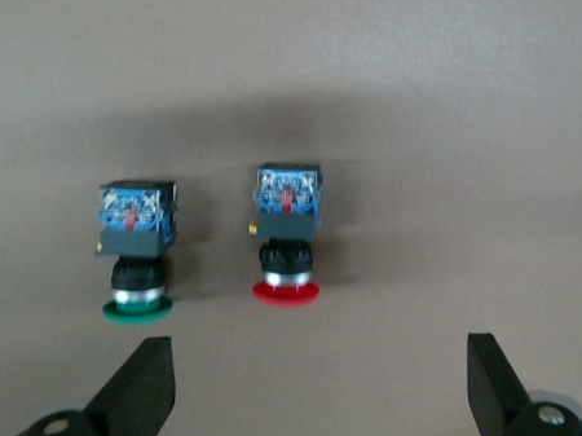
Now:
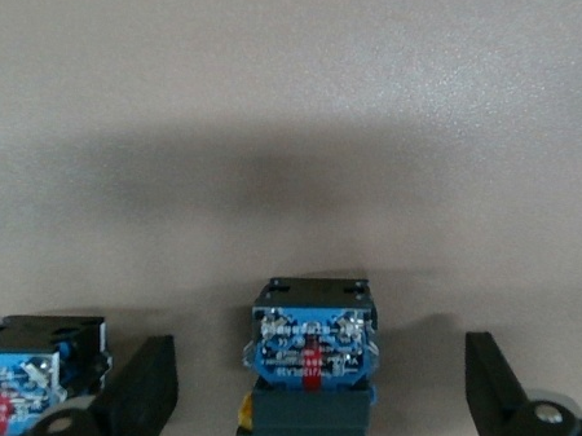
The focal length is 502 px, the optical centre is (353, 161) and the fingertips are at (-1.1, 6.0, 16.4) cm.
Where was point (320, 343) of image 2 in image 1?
[291, 188]
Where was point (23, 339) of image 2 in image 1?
[139, 185]
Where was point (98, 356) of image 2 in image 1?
[173, 201]
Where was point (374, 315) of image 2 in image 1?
[320, 176]
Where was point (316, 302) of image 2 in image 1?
[290, 168]
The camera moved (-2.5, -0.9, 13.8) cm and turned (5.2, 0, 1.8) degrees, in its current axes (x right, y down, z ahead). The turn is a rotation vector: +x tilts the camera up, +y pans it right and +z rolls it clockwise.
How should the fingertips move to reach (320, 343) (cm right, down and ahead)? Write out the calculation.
In image 1: (291, 188)
Lens distortion: small
Corrected for the turn = (291, 188) rotated by (-5.2, 0, -1.8) degrees = (292, 236)
Disparity in y = 236 - 343 = -107 px
Pixels from centre = 236 - 161 = 75 px
Depth = (focal length * move down - pixels from centre * move ahead) / disparity = (502 * (-0.9) - 75 * 13.8) / (-107) = (-451.8 - 1035) / (-107) = -1486.8 / (-107) = 13.9 cm
Right of the camera = (x - centre x) * depth / focal length = (320 - 353) * 13.9 / 502 = -0.9 cm
Down from the camera = (y - centre y) * depth / focal length = (343 - 161) * 13.9 / 502 = 5.0 cm
From the fingertips = (right, down, depth) - fingertips = (-0.9, 5.0, 13.9) - (-1.1, 6.0, 16.4) = (0.2, -1.0, -2.5) cm
Would closing now pinch that exact spot? maybe
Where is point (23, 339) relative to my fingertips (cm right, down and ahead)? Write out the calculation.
In image 1: (139, 185)
Lens distortion: small
Corrected for the turn = (139, 185) rotated by (-5.2, 0, -1.8) degrees = (139, 238)
Disparity in x = 139 - 23 = 116 px
Pixels from centre = 139 - 353 = -214 px
Depth = (focal length * move right - pixels from centre * move ahead) / disparity = (502 * (-2.5) - (-214) * 13.8) / 116 = (-1255 - (-2953.2)) / 116 = 1698.2 / 116 = 14.6 cm
Right of the camera ≈ -9.7 cm
Down from the camera ≈ 5.3 cm
From the fingertips = (right, down, depth) - fingertips = (-9.7, 5.3, 14.6) - (-1.1, 6.0, 16.4) = (-8.6, -0.7, -1.8) cm
Would closing now pinch that exact spot? no
